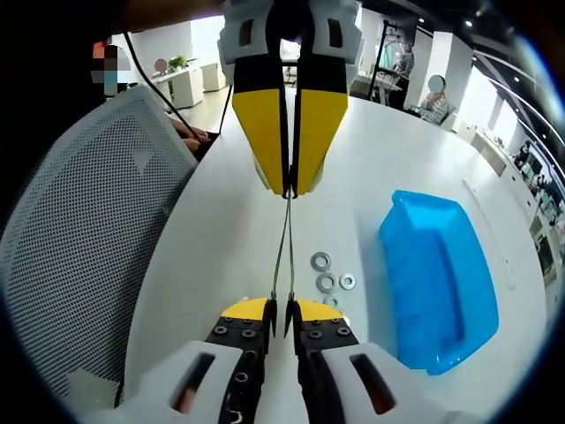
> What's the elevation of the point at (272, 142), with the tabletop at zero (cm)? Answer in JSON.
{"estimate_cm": 11.7}
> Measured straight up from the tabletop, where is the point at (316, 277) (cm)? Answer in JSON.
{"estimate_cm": 0.0}
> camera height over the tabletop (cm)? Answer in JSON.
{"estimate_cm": 15.4}
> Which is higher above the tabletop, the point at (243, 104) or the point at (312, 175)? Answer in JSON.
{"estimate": "point at (243, 104)"}
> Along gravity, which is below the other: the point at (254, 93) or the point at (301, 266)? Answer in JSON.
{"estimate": "point at (301, 266)"}
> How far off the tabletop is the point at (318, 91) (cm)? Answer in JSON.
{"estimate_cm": 13.7}
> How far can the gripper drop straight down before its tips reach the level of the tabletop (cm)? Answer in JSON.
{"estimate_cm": 1.8}
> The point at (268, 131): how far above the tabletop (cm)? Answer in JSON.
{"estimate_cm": 12.1}
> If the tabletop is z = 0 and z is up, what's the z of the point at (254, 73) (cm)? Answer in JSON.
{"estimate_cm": 14.3}
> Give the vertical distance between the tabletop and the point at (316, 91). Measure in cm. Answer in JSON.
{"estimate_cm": 13.7}
